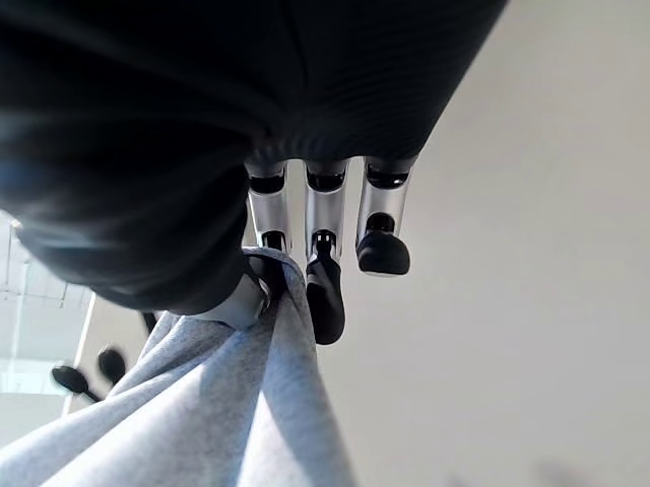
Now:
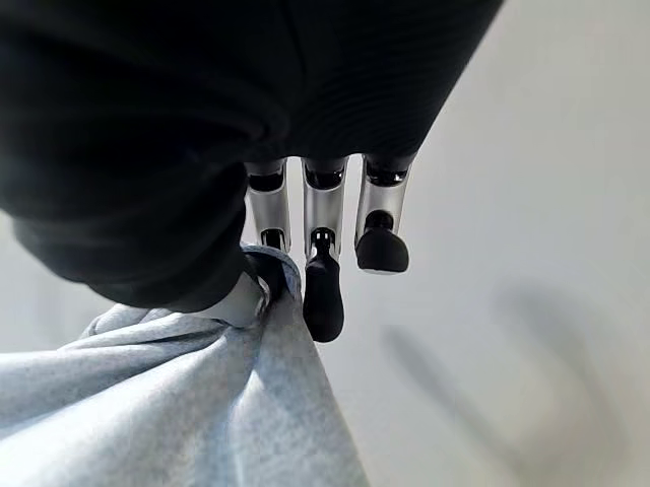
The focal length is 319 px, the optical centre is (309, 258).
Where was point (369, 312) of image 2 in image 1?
[422, 439]
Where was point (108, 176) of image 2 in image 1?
on the gripper
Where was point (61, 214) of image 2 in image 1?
on the gripper
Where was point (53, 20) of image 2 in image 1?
on the gripper
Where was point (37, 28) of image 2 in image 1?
on the gripper
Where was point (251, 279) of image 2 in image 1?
on the gripper
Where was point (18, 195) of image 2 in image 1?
on the gripper
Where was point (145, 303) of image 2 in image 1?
on the gripper
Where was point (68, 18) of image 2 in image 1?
on the gripper
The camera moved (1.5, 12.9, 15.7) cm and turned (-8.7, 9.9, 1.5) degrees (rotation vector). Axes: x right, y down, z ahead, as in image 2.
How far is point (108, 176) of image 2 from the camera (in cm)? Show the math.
Same point in image 1: it moves with the camera, so can't triangulate
Depth: about 4.8 cm
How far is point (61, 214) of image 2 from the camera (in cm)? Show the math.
Same point in image 1: it moves with the camera, so can't triangulate
Depth: about 5.3 cm
